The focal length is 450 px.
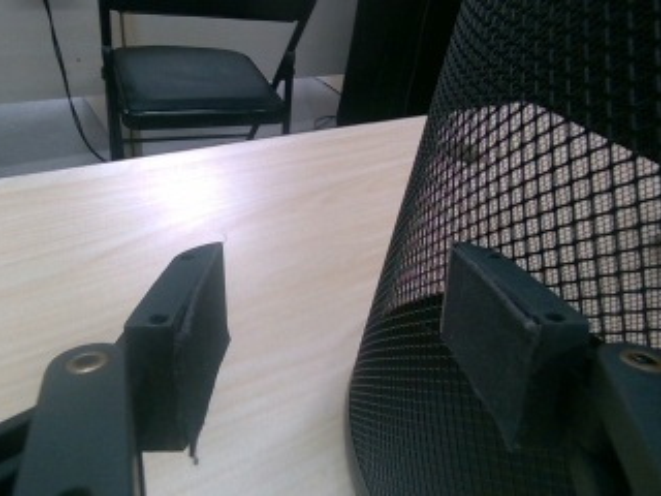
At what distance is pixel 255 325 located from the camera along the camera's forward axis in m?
0.267

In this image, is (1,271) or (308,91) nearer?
(1,271)

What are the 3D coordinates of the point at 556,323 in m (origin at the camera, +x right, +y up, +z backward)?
(0.034, -0.011, -0.070)

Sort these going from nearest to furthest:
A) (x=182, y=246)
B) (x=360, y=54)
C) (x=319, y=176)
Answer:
(x=182, y=246), (x=319, y=176), (x=360, y=54)

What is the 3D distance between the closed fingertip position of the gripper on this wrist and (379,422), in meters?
0.108

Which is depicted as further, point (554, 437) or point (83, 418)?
point (554, 437)

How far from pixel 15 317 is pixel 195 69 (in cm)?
106.5

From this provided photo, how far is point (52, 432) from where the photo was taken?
51mm

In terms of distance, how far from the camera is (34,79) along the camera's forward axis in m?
1.187

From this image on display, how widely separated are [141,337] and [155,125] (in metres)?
1.035

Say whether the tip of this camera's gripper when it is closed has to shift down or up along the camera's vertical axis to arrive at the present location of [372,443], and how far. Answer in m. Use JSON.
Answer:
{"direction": "down", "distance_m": 0.079}

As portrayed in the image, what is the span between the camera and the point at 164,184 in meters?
0.355

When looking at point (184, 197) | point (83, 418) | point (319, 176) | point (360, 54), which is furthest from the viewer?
point (360, 54)

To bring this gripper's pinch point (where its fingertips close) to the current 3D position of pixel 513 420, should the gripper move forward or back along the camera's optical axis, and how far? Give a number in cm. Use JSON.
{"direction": "back", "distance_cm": 3.7}

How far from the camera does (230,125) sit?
3.554ft

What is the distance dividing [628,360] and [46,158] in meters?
1.693

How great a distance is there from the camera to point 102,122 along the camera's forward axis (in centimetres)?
157.5

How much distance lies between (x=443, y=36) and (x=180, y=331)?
1.550m

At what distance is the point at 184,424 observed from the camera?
0.074 m

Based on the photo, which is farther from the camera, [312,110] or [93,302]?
[312,110]

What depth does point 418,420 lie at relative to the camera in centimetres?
17.0

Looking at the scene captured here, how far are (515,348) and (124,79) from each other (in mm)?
1159

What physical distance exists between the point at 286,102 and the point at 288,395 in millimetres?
1030

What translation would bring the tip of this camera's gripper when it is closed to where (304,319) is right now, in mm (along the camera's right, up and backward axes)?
(-17, -37, -165)

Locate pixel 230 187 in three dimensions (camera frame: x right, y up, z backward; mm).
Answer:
(-85, 51, -371)

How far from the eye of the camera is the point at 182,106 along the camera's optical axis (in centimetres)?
100.3

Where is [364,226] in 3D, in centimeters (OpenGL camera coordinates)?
(2.7, 1.8, -36.6)
